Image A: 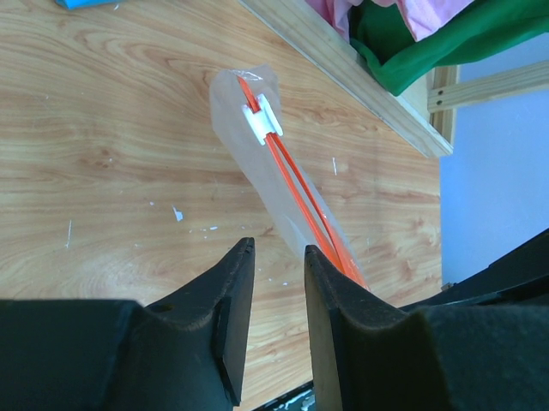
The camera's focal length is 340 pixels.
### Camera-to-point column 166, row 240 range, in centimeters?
31.8 cm

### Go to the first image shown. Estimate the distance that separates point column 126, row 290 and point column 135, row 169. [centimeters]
10.7 cm

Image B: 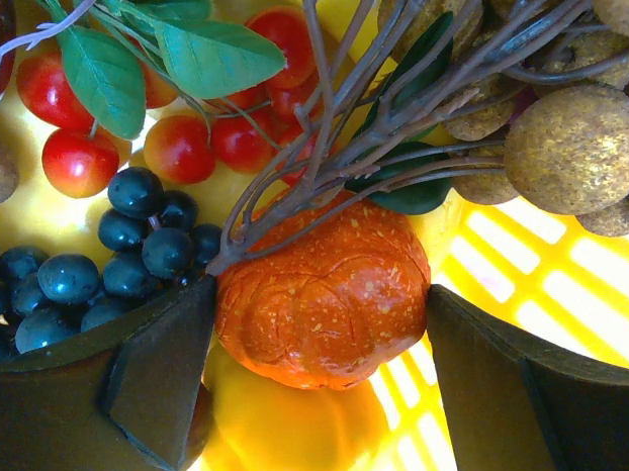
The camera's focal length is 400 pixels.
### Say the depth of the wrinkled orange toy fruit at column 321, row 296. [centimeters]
11.5 cm

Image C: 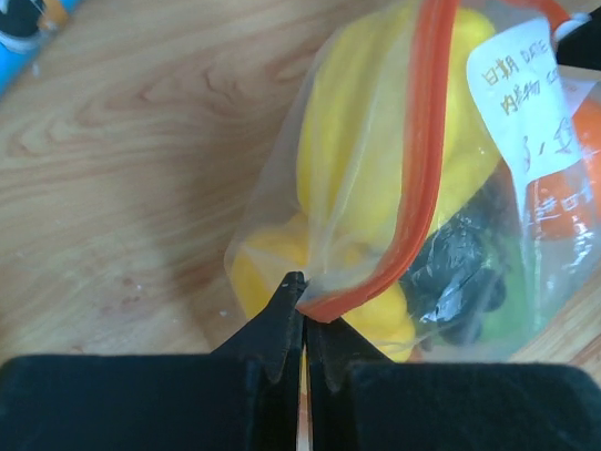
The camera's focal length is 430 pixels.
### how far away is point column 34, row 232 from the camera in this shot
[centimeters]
23.6 cm

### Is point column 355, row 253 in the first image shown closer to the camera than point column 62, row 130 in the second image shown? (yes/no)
no

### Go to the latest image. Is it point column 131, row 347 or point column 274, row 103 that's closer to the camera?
point column 131, row 347

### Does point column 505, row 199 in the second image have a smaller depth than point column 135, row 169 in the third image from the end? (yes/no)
yes

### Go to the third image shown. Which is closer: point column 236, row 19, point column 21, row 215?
point column 21, row 215

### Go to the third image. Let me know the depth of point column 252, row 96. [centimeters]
27.9 cm

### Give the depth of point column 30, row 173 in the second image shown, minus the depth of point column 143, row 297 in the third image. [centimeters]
-10.2 cm

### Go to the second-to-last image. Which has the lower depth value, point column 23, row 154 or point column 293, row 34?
point column 293, row 34

